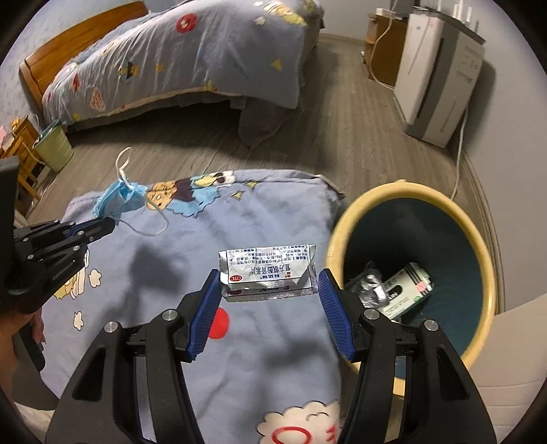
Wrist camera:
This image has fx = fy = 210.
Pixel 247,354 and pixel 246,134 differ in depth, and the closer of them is pixel 247,354.
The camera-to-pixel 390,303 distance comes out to 30.9 centimeters.
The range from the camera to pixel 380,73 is 96.9 centimeters.
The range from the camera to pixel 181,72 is 49.4 centimeters.
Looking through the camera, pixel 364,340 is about 6.4 centimeters away.
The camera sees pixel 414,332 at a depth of 6.5 centimeters.
